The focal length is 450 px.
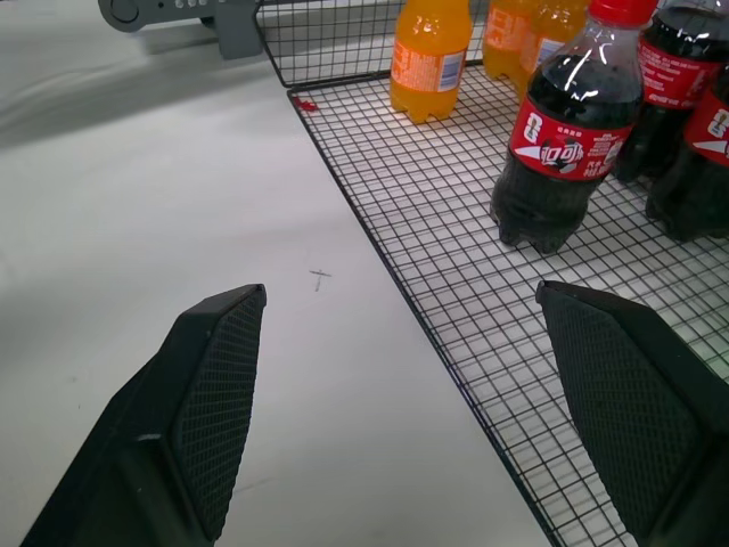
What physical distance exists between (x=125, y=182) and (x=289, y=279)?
0.512ft

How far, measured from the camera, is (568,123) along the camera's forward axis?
0.24 meters

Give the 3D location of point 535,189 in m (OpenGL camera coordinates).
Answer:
(0.107, 0.050, -0.274)

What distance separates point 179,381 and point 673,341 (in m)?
0.07

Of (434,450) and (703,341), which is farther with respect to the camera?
(703,341)

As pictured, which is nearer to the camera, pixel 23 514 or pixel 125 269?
pixel 23 514

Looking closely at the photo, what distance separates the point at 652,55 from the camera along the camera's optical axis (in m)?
0.29

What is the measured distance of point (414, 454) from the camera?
21.2 centimetres

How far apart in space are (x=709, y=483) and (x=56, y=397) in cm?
25.8

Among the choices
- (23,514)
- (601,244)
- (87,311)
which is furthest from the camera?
(601,244)

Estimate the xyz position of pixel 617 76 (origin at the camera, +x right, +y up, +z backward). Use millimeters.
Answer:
(132, 100, -228)

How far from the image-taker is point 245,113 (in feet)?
1.31

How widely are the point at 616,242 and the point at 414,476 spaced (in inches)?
8.77

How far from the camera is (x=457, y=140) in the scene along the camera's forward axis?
1.285ft

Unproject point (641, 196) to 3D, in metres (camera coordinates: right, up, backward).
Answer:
(0.220, 0.059, -0.348)

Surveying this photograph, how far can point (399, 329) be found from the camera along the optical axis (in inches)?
10.22

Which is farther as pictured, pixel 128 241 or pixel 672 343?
pixel 128 241

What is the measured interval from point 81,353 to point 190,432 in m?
0.22

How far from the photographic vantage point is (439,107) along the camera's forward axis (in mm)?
397

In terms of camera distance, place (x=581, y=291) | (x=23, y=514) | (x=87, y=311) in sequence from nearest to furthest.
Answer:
1. (x=581, y=291)
2. (x=23, y=514)
3. (x=87, y=311)

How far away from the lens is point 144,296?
10.43 inches

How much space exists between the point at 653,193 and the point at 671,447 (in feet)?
1.01

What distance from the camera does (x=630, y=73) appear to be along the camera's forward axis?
9.02 inches
